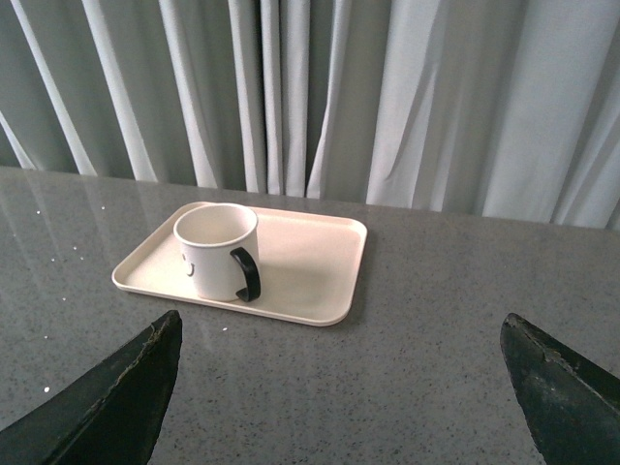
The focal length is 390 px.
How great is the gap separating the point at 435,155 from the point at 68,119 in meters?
0.665

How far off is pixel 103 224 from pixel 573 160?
719mm

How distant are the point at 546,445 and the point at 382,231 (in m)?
0.519

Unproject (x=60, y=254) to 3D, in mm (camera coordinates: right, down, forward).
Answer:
(-358, 25, 548)

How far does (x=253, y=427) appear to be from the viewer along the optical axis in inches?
12.87

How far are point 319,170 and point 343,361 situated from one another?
0.358 m

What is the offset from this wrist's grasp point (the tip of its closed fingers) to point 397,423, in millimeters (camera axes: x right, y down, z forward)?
(67, 137, 228)

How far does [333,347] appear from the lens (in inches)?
15.78

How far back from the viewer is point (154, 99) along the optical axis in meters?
0.685

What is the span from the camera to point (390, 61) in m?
0.518

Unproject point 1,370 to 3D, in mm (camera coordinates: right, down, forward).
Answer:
(-306, 132, 378)

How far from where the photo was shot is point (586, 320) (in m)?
0.430

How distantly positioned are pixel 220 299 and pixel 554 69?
0.503 m

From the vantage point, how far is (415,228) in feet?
1.982

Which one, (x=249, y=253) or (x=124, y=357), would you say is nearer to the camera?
(x=124, y=357)

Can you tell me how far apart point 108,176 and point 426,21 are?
0.663 meters

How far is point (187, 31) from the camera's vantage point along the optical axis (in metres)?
0.581

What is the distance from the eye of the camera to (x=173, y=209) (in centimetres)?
65.9

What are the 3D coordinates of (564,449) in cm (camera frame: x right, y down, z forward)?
(5.2, 4.4, 7.9)

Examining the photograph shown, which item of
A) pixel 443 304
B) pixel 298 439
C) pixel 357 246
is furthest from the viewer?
pixel 357 246

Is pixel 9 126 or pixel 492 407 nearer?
pixel 492 407

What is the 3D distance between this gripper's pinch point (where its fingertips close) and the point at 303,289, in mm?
379

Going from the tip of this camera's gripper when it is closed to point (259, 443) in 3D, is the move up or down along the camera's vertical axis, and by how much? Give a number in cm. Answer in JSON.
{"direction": "down", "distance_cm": 14.7}

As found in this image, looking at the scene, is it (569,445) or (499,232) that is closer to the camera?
(569,445)

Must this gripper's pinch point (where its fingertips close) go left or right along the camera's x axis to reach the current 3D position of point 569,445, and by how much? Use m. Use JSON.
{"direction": "right", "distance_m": 0.045}

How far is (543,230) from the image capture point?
0.596 meters

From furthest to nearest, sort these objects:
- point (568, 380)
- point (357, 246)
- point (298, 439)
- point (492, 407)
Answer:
point (357, 246)
point (492, 407)
point (298, 439)
point (568, 380)
